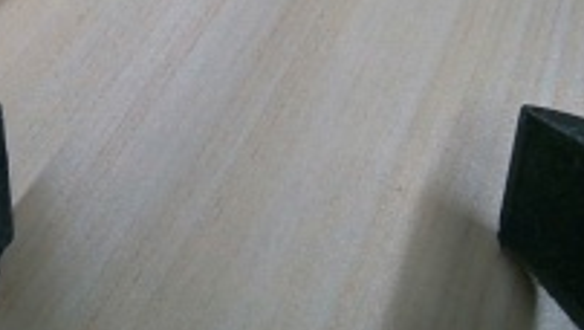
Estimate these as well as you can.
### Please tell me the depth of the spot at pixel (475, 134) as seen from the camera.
about 12 cm

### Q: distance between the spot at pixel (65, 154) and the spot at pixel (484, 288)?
about 7 cm

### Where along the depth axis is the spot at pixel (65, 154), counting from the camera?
about 11 cm

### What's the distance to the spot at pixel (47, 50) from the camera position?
about 11 cm

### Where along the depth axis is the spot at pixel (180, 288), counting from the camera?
about 10 cm

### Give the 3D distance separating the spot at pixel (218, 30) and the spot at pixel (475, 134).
about 5 cm

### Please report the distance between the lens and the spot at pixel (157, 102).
about 11 cm

